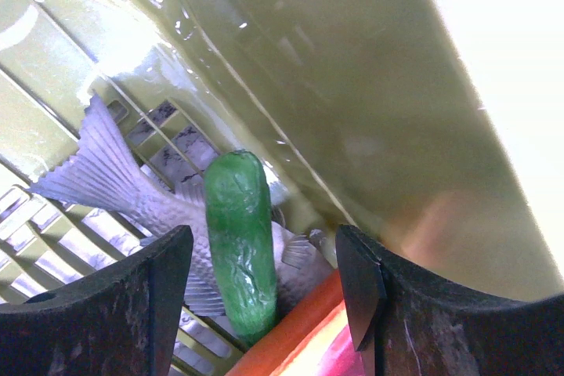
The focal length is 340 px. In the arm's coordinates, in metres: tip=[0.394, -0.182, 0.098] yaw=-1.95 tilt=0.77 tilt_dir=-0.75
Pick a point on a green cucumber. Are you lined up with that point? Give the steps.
Green cucumber: at (235, 179)
Spot straight below the gripper: (258, 226)
Gap right in the image ≈ -0.010 m
Gap up in the image ≈ 0.023 m
Image right, in the arm's axes = (cos(yaw), sin(yaw)) = (cos(-1.95), sin(-1.95)) = (-0.370, -0.929)
Image up, in the arm's axes = (-sin(yaw), cos(yaw)) = (0.929, -0.370)
Move = gap right × image right + gap up × image up = -0.010 × (-0.370, -0.929) + 0.023 × (0.929, -0.370) = (0.025, 0.001) m
New position = tip + move = (0.394, -0.182) + (0.025, 0.001) = (0.419, -0.181) m
Length of the move = √(0.025² + 0.001²) = 0.025 m
Lined up (within 0.02 m)? 0.025 ≥ 0.02, so no
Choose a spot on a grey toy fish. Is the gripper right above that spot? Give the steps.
Grey toy fish: at (99, 179)
Spot straight below the gripper: (258, 226)
Gap right in the image ≈ -0.071 m
Gap up in the image ≈ 0.021 m
Image right, in the arm's axes = (cos(yaw), sin(yaw)) = (cos(-1.95), sin(-1.95)) = (-0.370, -0.929)
Image up, in the arm's axes = (-sin(yaw), cos(yaw)) = (0.929, -0.370)
Move = gap right × image right + gap up × image up = -0.071 × (-0.370, -0.929) + 0.021 × (0.929, -0.370) = (0.046, 0.058) m
New position = tip + move = (0.394, -0.182) + (0.046, 0.058) = (0.440, -0.124) m
Length of the move = √(0.046² + 0.058²) = 0.074 m
Lined up (within 0.02 m)? 0.074 ≥ 0.02, so no
